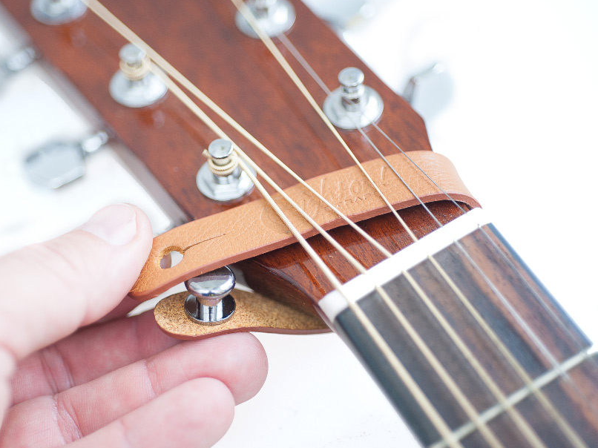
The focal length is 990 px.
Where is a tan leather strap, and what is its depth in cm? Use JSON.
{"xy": [272, 234], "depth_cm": 23.3}
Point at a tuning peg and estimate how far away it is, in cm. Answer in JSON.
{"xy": [62, 160], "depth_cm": 26.8}
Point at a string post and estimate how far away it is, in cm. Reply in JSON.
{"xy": [136, 79], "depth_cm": 26.5}
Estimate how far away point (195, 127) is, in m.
0.262
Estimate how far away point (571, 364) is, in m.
0.210
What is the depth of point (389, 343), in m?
0.213
